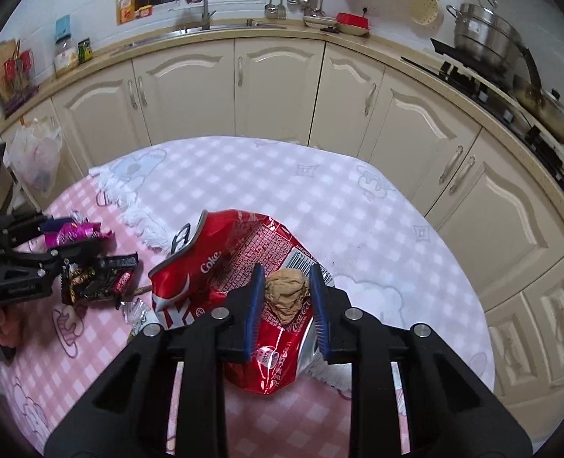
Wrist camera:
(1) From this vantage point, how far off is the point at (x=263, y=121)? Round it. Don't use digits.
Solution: one hundred five centimetres
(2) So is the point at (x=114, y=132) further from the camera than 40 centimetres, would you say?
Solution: yes
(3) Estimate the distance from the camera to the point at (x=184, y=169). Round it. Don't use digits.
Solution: twenty-four centimetres
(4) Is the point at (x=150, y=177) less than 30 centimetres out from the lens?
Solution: yes
